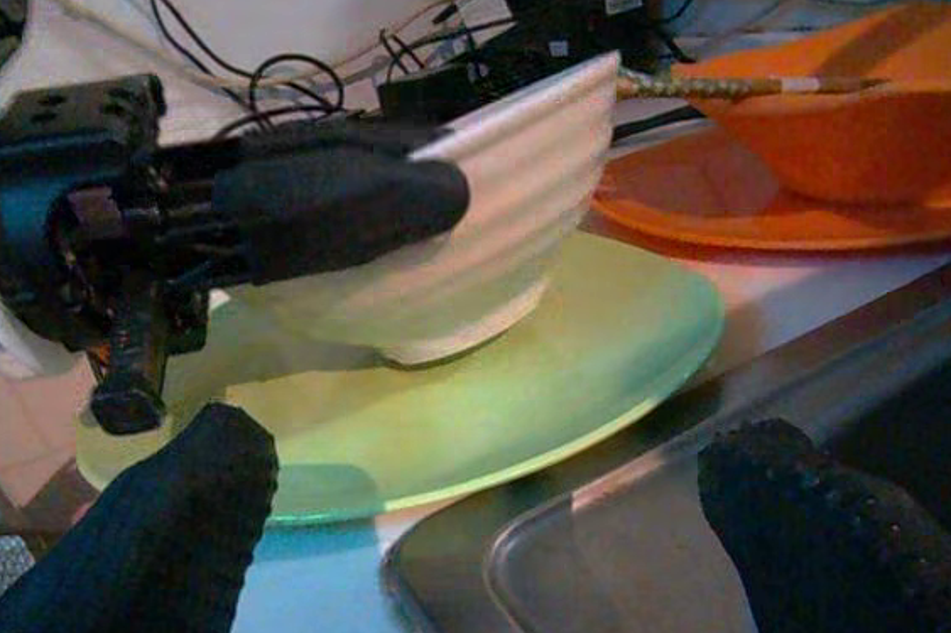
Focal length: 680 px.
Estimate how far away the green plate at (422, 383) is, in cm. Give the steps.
Actual span ~ 20.9 cm
Endpoints: (77, 453), (722, 324)
Span in pixels = sqrt((722 - 77)**2 + (453 - 324)**2) = 658 px
Depth = focal length * actual span / span in pixels = 680 * 20.9 / 658 = 21.6 cm
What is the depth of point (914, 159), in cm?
26.6
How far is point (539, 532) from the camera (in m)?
0.17
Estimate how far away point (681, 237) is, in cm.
30.2
